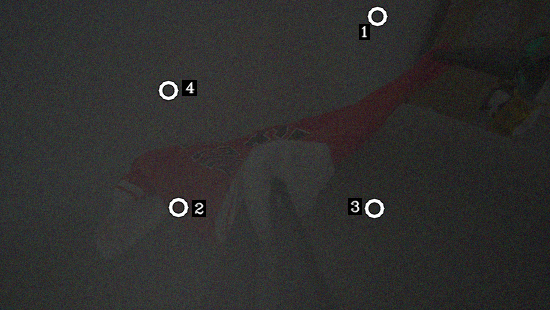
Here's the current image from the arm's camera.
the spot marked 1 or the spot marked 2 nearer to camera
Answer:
the spot marked 2
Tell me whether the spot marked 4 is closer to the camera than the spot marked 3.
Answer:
no
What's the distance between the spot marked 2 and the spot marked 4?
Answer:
0.215m
